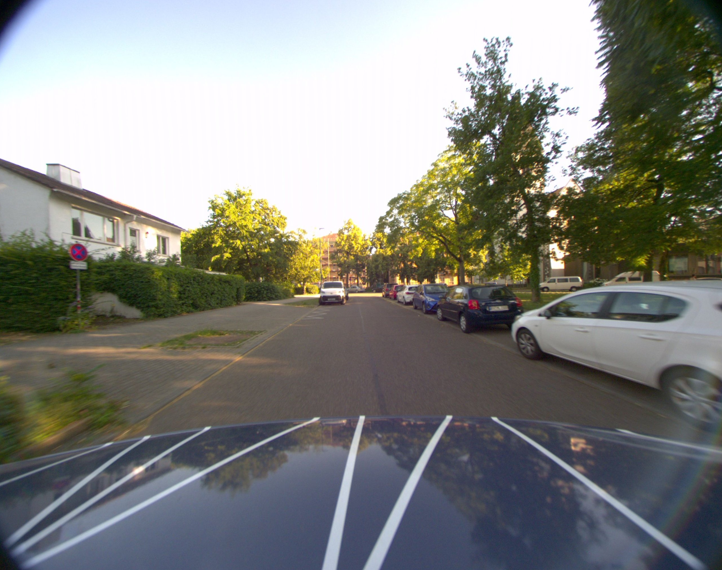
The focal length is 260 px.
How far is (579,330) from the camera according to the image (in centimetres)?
386

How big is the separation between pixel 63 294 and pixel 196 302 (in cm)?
617

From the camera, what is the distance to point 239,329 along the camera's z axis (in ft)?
31.5

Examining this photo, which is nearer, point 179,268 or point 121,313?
point 121,313

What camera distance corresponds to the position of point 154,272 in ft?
37.6

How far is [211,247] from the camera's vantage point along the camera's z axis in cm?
3035

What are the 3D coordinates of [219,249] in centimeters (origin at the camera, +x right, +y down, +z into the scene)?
(-1565, -395, 2865)

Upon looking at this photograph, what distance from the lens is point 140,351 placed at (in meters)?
6.51

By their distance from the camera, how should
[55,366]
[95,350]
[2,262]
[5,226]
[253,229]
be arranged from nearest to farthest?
[55,366], [95,350], [2,262], [5,226], [253,229]

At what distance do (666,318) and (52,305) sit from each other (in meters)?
14.3

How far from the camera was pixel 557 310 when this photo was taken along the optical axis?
4.56 meters

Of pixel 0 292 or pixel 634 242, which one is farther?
pixel 634 242

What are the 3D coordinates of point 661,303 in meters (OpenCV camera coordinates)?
(3.51, 0.21, 2.98)

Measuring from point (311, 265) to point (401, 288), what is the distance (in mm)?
22724

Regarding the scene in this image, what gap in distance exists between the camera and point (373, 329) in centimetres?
920

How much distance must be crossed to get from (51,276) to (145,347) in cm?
466

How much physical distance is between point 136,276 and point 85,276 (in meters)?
2.34

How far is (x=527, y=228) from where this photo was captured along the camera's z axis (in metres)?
15.2

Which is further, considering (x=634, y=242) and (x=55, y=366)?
(x=634, y=242)

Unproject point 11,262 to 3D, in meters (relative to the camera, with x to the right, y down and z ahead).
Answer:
(-10.87, -0.69, 8.07)

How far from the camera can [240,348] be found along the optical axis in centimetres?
684

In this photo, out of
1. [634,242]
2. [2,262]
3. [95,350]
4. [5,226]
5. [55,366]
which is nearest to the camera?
[55,366]

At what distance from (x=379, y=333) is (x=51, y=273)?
10.6m
